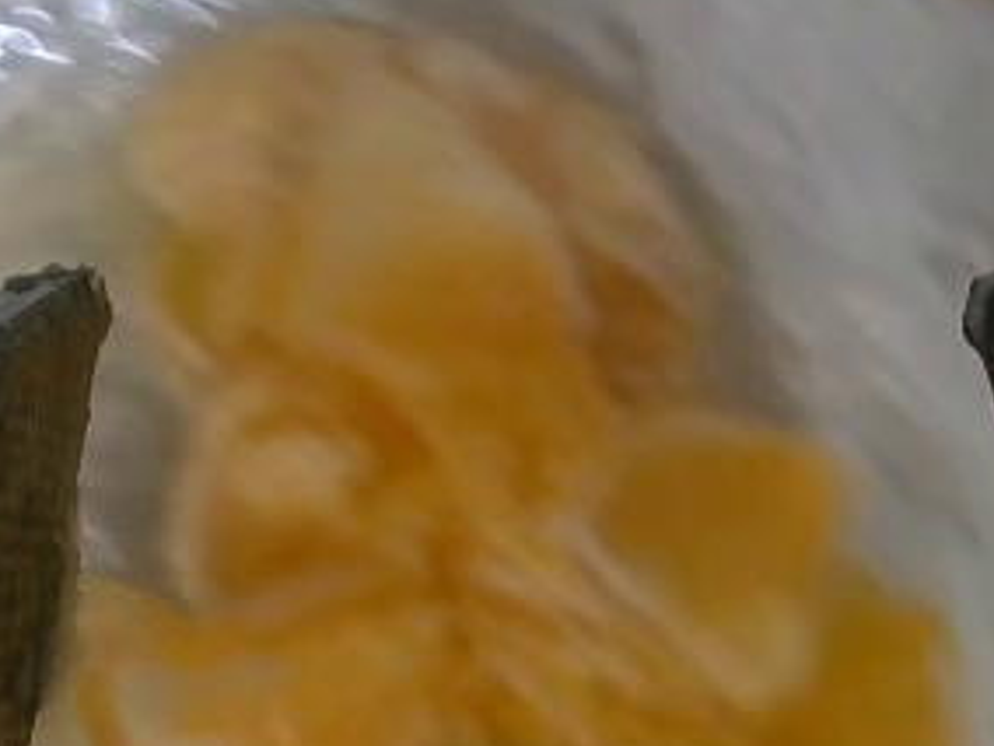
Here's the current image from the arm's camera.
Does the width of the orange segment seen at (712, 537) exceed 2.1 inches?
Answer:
no
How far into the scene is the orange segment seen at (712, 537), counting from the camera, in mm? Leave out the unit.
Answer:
128
